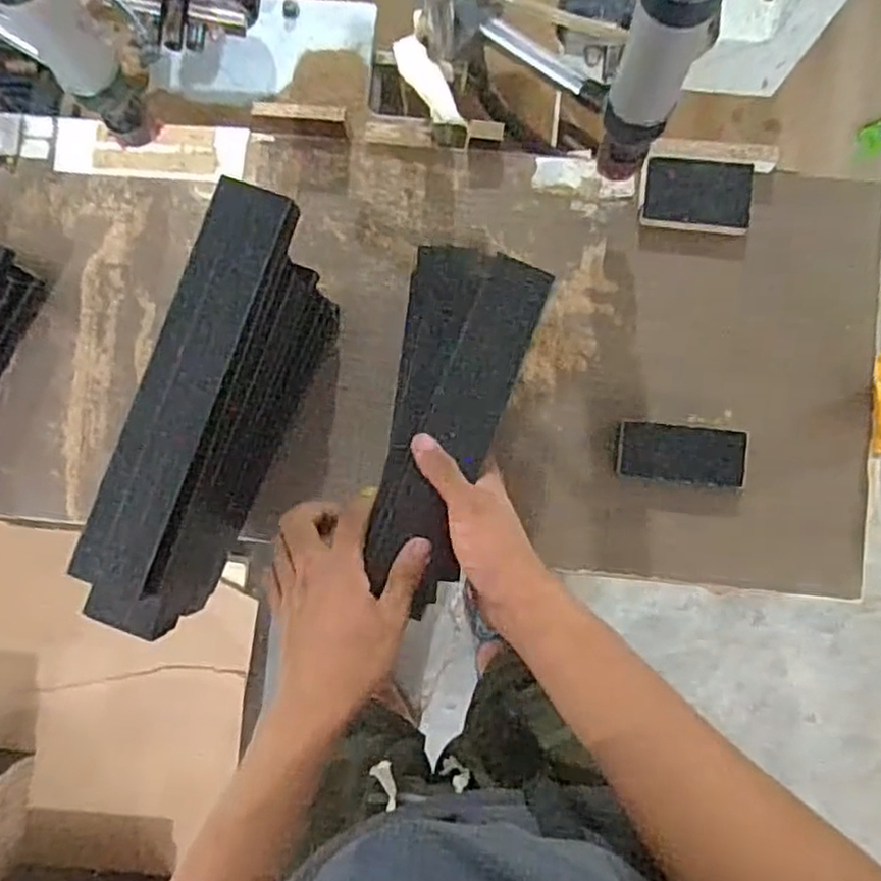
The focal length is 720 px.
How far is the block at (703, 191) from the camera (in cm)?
63.5
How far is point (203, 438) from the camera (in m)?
0.526
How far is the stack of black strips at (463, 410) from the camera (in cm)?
57.6
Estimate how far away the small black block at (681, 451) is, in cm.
62.9
